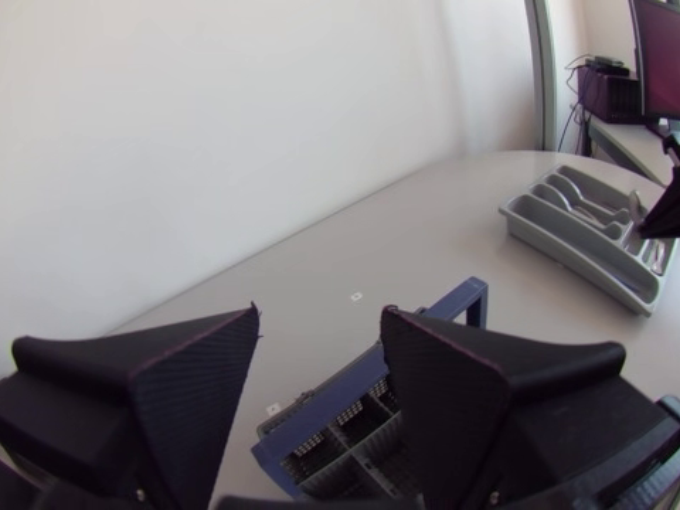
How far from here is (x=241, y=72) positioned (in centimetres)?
53.1

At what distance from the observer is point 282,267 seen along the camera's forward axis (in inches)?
25.94

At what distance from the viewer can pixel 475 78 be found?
0.850 meters

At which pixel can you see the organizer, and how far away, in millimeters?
[587, 233], 449 millimeters

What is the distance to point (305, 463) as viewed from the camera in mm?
271

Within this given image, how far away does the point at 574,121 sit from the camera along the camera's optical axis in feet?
3.569

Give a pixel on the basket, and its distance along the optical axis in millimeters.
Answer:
(446, 306), 220 millimeters

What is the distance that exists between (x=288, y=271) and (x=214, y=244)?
0.589ft

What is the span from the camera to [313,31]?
0.560m

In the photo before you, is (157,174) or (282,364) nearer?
(282,364)

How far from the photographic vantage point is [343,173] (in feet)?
2.491

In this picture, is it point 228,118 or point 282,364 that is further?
point 228,118

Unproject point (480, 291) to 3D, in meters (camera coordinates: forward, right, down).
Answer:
(0.230, 0.109, 0.029)

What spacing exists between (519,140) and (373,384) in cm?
128.5

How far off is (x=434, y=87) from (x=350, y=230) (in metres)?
0.482

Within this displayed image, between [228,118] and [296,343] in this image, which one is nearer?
[296,343]

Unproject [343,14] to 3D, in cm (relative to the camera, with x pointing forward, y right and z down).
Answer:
(56.9, 1.7, -53.0)

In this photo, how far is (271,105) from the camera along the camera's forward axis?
59.5 cm

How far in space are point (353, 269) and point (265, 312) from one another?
0.180m
